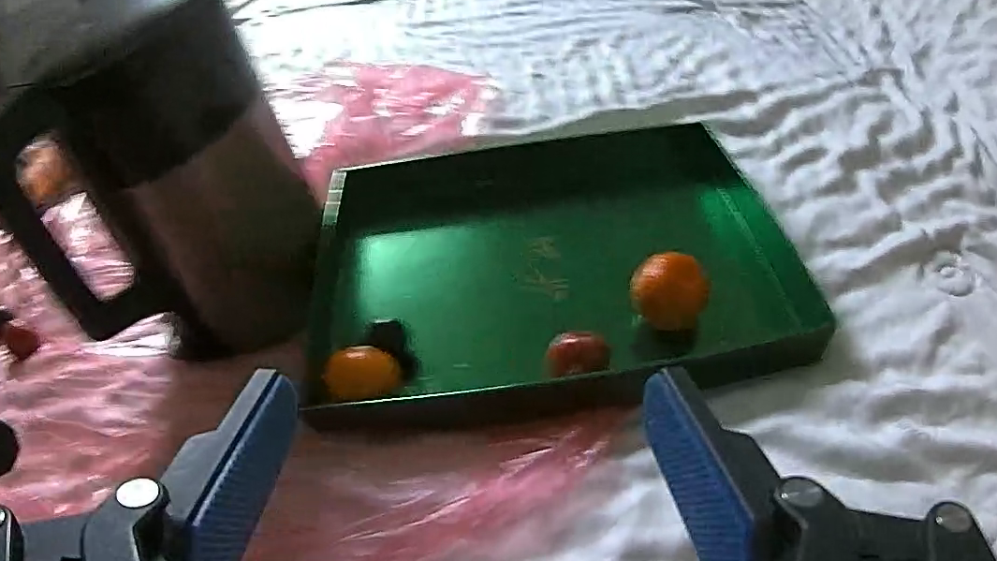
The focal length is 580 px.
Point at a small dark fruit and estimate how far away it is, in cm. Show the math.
Position in the image: (388, 335)
Opposite edges: (369, 323), (418, 363)
Size in pixels = √((418 − 369)² + (363 − 323)²) = 63 px
Physical size ≈ 3.8 cm
Depth = focal length × physical size ÷ size in pixels = 580 × 3.8 ÷ 63 = 35.0 cm
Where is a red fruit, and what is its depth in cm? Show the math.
Position in the image: (578, 351)
Opposite edges: (545, 357), (610, 348)
Size in pixels = √((610 − 545)² + (357 − 348)²) = 66 px
Physical size ≈ 3.5 cm
Depth = focal length × physical size ÷ size in pixels = 580 × 3.5 ÷ 66 = 30.8 cm
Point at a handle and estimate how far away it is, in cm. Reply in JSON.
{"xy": [46, 247], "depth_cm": 23.5}
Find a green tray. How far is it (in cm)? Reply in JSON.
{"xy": [758, 241], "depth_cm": 36.2}
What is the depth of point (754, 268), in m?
0.351
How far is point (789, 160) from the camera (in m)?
0.418
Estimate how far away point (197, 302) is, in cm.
33.1
